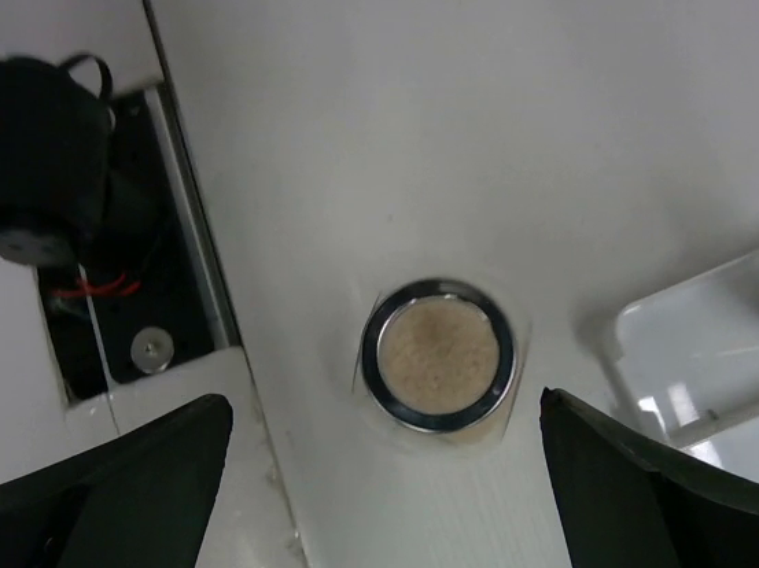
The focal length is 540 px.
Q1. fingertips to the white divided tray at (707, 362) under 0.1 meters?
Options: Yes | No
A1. No

